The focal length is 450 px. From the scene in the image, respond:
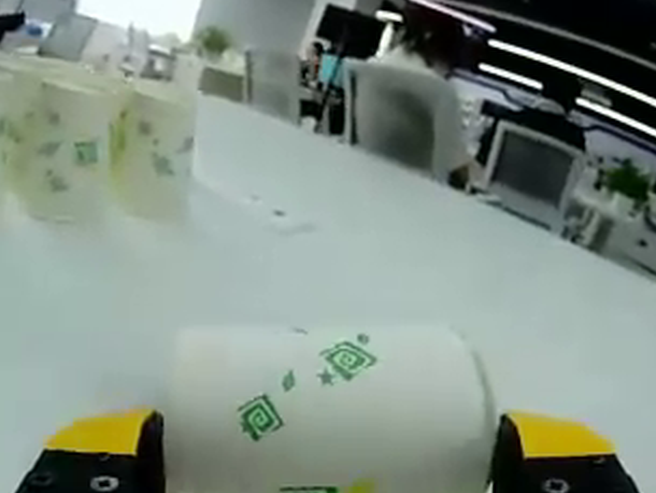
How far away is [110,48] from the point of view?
389.2 centimetres

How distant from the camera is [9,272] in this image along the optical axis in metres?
0.202

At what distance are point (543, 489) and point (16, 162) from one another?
32.2 centimetres

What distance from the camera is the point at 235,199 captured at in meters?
0.430

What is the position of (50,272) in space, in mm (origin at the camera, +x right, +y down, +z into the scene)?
(-153, 17, 218)

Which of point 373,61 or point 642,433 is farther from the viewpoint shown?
point 373,61

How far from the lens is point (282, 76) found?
2.127 meters

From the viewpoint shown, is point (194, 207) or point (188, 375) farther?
point (194, 207)

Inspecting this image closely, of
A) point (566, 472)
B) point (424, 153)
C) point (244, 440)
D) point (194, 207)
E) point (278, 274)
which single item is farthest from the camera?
point (424, 153)

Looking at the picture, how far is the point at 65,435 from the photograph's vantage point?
0.088 m

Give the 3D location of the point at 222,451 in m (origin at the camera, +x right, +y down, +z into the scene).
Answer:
(-0.026, 0.052, 0.106)

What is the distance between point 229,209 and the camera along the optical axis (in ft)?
1.315

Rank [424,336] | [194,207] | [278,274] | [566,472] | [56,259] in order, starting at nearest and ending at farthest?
[566,472], [424,336], [56,259], [278,274], [194,207]

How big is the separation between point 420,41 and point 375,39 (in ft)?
10.092

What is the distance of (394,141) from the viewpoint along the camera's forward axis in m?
1.425

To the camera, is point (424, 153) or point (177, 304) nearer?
point (177, 304)

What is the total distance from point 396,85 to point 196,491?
137.3 centimetres

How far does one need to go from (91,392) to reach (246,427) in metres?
0.089

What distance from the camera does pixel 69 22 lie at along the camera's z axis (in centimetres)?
234.8

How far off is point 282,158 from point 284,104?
155.2 cm

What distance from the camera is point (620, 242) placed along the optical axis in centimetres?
230.4

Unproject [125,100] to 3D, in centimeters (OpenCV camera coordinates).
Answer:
(-14.9, -10.6, 30.0)

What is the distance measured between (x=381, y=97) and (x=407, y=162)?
22.3 centimetres
